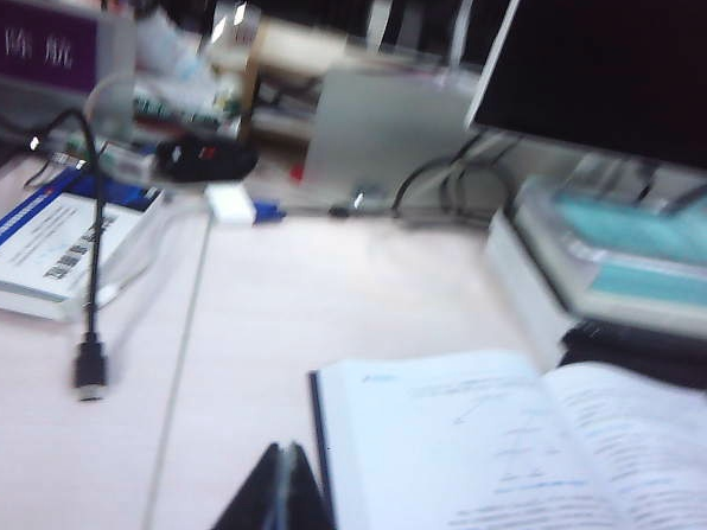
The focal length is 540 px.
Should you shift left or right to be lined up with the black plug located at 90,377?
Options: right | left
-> left
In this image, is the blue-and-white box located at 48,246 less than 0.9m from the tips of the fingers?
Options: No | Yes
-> Yes
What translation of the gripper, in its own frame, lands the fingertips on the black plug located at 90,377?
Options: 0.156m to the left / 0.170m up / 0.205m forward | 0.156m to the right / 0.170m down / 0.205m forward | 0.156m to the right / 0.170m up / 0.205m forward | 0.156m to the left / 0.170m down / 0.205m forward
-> 0.156m to the left / 0.170m down / 0.205m forward
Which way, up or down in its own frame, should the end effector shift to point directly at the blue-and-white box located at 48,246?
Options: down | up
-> down
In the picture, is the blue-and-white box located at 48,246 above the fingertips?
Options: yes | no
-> yes
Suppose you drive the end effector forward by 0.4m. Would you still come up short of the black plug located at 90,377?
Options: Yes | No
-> No
